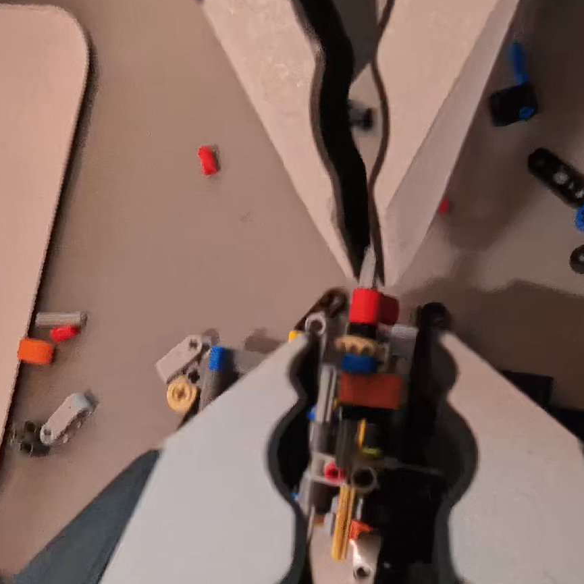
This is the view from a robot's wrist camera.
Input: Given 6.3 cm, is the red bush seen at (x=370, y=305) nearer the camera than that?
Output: No.
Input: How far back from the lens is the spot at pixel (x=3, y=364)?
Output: 25.3 cm.
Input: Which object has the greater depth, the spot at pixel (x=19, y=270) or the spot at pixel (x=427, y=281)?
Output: The spot at pixel (x=19, y=270).
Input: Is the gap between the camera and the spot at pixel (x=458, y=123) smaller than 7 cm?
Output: No.
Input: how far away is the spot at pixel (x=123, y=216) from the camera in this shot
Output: 24.5 cm.
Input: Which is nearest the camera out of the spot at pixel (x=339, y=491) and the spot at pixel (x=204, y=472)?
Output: The spot at pixel (x=204, y=472).
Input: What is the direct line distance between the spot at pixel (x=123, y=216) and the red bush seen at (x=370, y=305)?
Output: 14.5 cm.
